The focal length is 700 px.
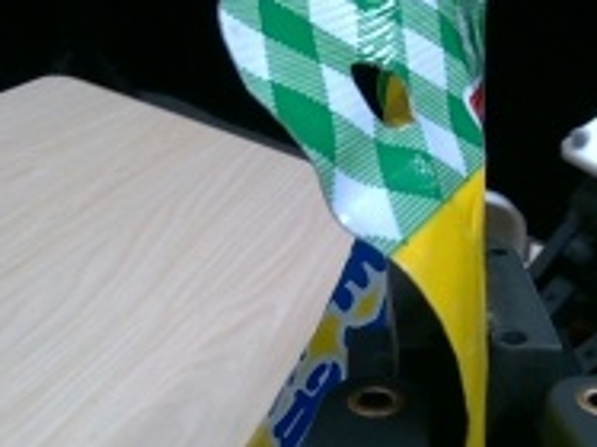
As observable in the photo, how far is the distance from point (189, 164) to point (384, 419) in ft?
1.96

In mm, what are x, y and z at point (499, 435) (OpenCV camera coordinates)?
(23, 25, 78)

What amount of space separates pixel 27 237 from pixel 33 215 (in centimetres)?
2.9

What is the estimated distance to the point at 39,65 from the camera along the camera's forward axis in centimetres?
170.7

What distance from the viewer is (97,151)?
648mm

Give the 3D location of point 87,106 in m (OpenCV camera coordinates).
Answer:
(-0.204, -0.114, 0.717)

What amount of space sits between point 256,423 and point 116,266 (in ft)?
0.56

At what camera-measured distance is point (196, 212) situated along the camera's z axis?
23.24 inches

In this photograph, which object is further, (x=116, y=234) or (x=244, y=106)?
(x=244, y=106)

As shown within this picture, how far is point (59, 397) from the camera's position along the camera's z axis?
16.28 inches

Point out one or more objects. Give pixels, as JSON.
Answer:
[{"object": "pouch", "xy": [413, 122]}]

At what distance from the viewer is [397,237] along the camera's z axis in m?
0.07

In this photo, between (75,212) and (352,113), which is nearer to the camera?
(352,113)

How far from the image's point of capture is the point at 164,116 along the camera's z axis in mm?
725

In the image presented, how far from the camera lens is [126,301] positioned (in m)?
0.49

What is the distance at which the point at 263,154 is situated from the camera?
690 mm

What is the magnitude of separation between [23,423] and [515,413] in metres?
0.37

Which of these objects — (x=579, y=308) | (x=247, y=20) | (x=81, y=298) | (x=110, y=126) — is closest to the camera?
(x=247, y=20)
